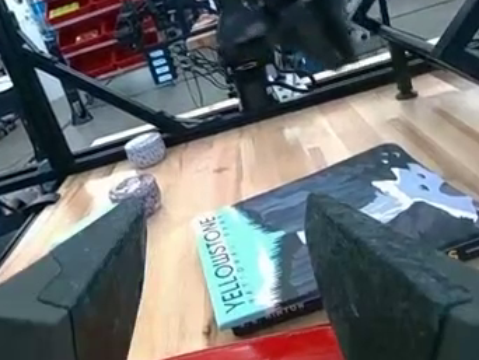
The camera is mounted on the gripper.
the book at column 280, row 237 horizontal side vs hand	right
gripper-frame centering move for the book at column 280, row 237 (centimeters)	6.6 right, 15.7 down
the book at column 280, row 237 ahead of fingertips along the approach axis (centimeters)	23.4
